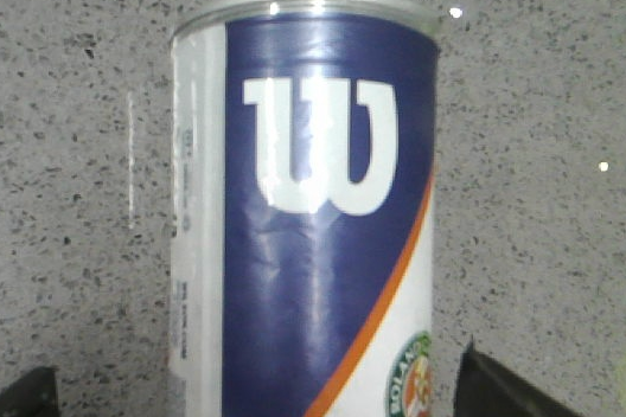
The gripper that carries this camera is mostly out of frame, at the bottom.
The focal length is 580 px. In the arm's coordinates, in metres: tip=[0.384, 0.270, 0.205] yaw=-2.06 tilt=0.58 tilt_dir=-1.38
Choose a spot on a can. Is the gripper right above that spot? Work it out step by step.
Can: pixel (305, 84)
Spot straight below the gripper: (227, 385)
Gap right in the image ≈ 0.014 m
Gap up in the image ≈ 0.066 m
Image right, in the arm's axes = (cos(yaw), sin(yaw)) = (cos(-2.06), sin(-2.06)) = (-0.470, -0.883)
Image up, in the arm's axes = (-sin(yaw), cos(yaw)) = (0.883, -0.470)
Move = gap right × image right + gap up × image up = 0.014 × (-0.470, -0.883) + 0.066 × (0.883, -0.470) = (0.052, -0.043) m
Goal = tip + move = (0.384, 0.270) + (0.052, -0.043) = (0.436, 0.227) m
Length of the move = √(0.052² + (-0.043)²) = 0.067 m
Lined up (within 0.02 m)? 0.067 ≥ 0.02, so no
